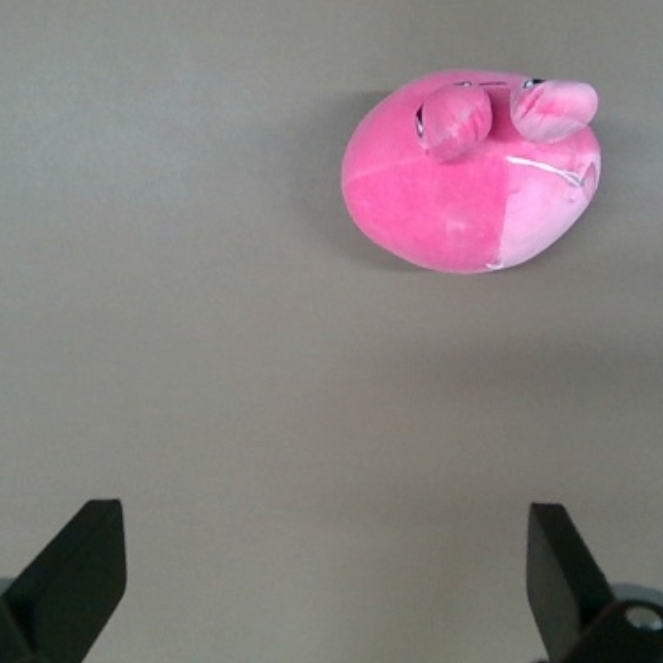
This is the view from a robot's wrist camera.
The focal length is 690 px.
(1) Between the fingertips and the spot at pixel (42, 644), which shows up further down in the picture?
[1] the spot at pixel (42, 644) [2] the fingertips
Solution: 1
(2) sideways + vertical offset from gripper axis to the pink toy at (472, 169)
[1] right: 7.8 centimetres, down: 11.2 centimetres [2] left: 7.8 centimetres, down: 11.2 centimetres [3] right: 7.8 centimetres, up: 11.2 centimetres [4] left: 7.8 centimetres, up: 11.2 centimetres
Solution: 3
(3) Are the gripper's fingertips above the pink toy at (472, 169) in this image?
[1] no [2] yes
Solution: 1
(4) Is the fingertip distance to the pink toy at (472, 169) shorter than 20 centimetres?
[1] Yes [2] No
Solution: 2
